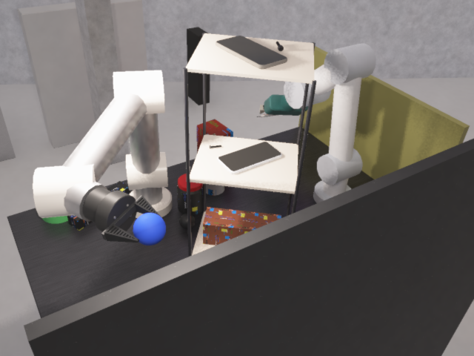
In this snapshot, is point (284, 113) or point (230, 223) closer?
point (230, 223)

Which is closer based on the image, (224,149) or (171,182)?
(224,149)

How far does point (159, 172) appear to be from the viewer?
1178 millimetres

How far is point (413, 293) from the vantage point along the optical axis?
0.96 meters

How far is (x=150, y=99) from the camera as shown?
966 millimetres

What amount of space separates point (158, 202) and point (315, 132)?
2.217 ft

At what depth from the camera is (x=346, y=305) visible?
791 millimetres

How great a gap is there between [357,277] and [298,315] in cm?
12.6

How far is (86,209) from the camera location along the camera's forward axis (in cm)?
80.5

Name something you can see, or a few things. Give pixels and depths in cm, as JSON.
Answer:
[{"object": "jar", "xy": [194, 196], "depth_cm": 122.4}, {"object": "ball", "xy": [149, 228], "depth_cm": 75.6}]

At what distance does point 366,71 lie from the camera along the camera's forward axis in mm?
1121

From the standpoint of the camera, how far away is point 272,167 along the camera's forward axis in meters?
1.02

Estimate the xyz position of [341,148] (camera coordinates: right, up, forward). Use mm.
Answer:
(285, 80, 1221)

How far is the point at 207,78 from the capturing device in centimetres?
340.6

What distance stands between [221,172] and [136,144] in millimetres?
234

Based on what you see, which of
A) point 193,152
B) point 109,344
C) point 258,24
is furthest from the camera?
point 258,24

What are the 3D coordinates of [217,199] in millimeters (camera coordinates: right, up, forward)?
(-58, -63, 1336)

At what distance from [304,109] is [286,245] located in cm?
54.0
